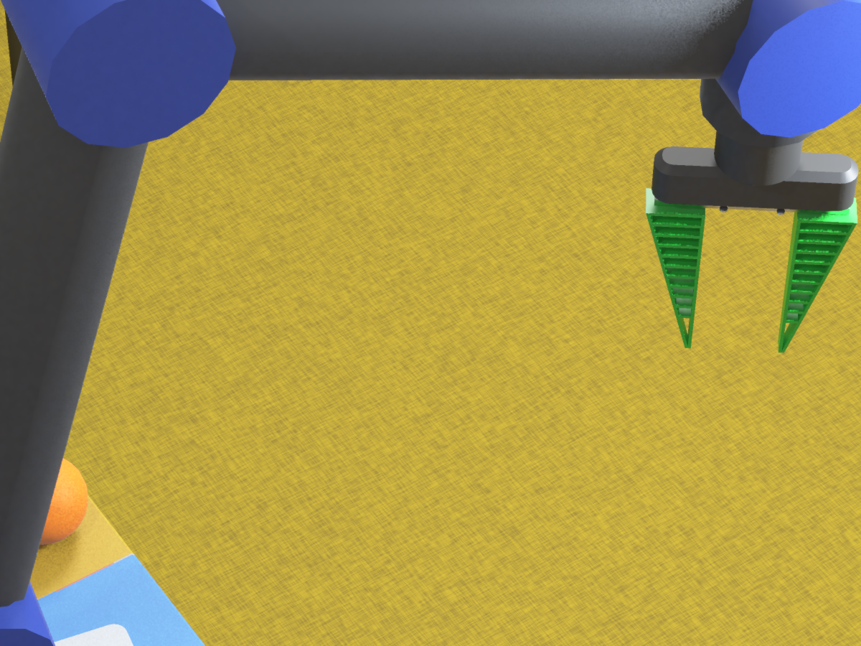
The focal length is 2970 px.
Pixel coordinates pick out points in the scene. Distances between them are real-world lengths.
The distance of the spot at 4,419 from the spot at 56,506 is about forty centimetres.
The direct distance between the spot at 372,174 and the spot at 265,532 works out to fifty-five centimetres.
The spot at 4,419 appears at a camera distance of one hundred sixty-one centimetres.
The depth at the spot at 701,558 is three hundred eleven centimetres.
